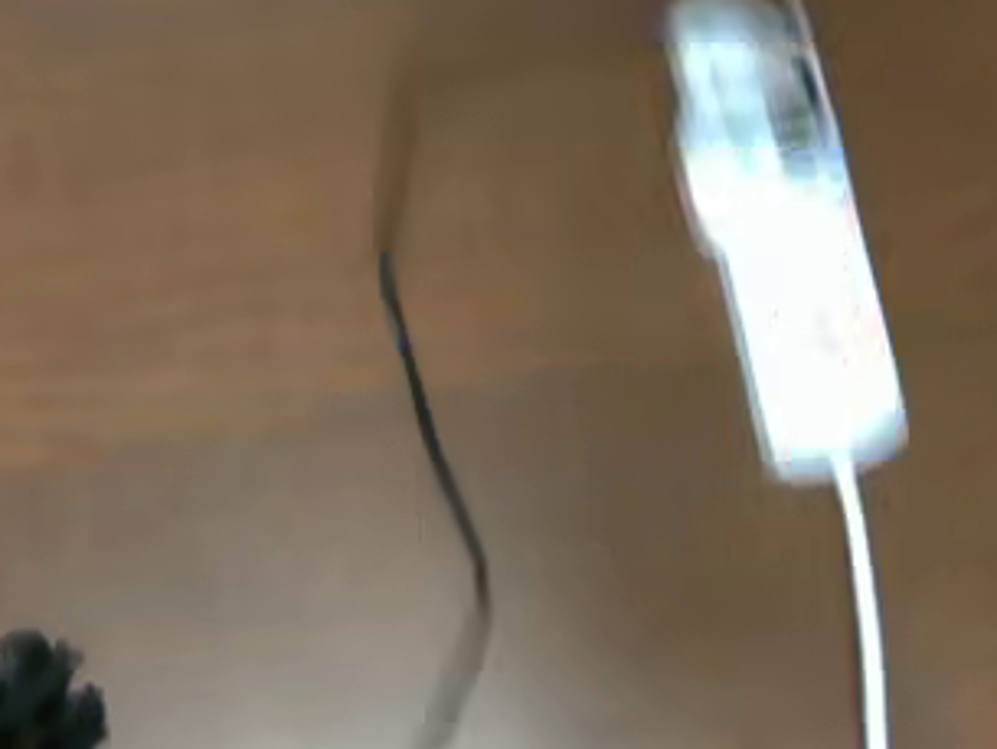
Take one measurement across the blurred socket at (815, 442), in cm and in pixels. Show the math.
Actual span ≈ 6.5 cm
Edge pixels: (762, 456), (905, 420)
Span in pixels = √((905 − 762)² + (456 − 420)²) = 147 px
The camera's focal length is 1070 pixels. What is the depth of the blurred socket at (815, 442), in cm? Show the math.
Distance from the camera = focal length × actual span / span in pixels = 1070 × 6.5 / 147 = 47.3 cm
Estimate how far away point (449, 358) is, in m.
0.49
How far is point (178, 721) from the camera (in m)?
0.47
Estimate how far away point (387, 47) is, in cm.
51.8
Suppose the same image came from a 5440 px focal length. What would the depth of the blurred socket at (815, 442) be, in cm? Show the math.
Distance from the camera = focal length × actual span / span in pixels = 5440 × 6.5 / 147 = 240.5 cm
